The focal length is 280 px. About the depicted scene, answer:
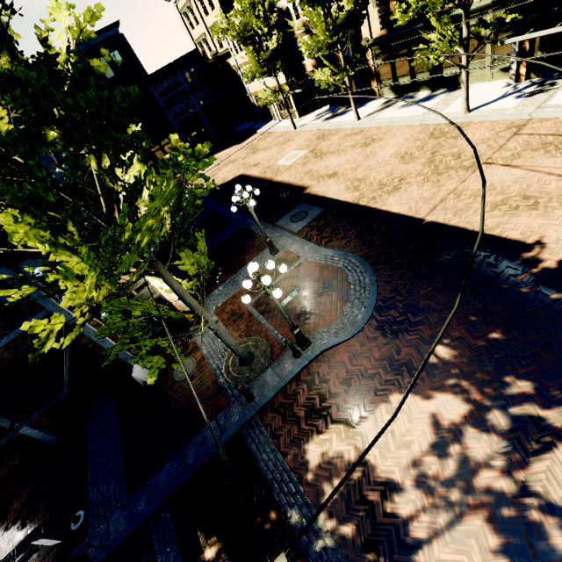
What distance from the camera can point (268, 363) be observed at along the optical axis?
8461 millimetres

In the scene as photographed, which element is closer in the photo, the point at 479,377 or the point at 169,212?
the point at 169,212

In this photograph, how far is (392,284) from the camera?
9.63 m

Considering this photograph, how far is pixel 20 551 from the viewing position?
7.63 meters

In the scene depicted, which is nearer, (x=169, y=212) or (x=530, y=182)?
(x=169, y=212)

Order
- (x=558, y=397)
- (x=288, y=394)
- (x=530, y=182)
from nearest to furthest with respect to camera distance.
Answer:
(x=558, y=397) < (x=288, y=394) < (x=530, y=182)

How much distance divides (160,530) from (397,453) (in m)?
6.29

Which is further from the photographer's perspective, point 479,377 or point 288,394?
point 288,394

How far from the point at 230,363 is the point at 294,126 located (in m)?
24.7

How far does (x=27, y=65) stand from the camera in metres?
3.60

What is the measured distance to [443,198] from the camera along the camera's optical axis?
11539mm

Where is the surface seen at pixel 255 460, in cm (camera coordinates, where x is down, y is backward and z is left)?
(474, -741, 66)

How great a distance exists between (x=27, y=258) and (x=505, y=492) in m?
12.9

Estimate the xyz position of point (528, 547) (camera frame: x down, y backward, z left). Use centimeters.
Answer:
(442, -466, -410)

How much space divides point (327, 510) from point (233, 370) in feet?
15.9

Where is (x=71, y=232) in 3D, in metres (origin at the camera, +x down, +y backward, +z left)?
(-0.80, -4.63, 3.45)

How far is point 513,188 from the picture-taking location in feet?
34.1

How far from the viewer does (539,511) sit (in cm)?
488

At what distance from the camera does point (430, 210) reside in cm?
1139

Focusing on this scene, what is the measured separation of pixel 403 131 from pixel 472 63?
221 inches

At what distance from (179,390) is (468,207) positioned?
499 inches

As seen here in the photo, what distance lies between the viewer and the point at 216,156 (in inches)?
1307

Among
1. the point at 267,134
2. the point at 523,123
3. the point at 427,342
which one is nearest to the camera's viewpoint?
the point at 427,342
